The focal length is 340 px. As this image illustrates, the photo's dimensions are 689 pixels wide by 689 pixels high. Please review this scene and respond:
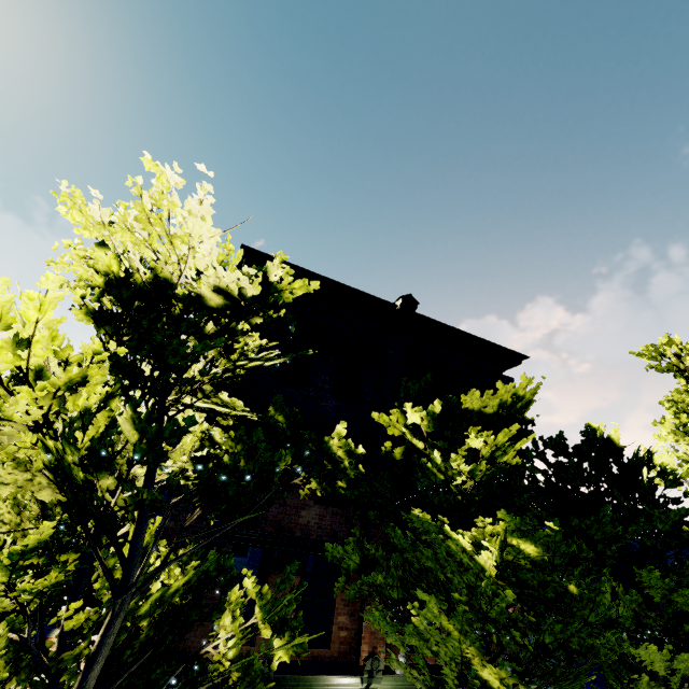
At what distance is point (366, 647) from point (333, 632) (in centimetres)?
86

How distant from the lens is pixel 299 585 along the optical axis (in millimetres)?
4840

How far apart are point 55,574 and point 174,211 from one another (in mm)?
4300

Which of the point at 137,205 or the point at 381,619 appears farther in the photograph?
the point at 381,619

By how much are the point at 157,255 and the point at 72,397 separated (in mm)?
1981

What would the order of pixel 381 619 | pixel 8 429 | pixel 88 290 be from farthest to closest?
pixel 381 619 → pixel 88 290 → pixel 8 429

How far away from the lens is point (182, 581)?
518 centimetres

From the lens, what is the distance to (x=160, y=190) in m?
3.67

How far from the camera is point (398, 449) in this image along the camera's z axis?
6.91 meters

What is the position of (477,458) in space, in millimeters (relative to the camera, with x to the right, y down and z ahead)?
(3038, 2595, 7871)

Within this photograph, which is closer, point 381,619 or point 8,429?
point 8,429

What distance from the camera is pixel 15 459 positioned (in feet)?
13.7

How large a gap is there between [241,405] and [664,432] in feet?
64.8

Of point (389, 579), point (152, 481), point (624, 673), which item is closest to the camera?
point (152, 481)

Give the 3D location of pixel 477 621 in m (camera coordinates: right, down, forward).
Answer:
(2.12, 4.42, 5.50)

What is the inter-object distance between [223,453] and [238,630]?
2216 mm

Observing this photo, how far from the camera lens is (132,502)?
3.48 meters

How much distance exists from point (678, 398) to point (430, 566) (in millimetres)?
15472

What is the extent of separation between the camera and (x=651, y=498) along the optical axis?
26.9 feet

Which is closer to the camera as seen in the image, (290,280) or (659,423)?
(290,280)

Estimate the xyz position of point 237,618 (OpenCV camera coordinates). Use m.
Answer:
(-1.39, 3.54, 4.46)

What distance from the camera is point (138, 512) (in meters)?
4.28

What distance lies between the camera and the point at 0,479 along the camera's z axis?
3.83 m
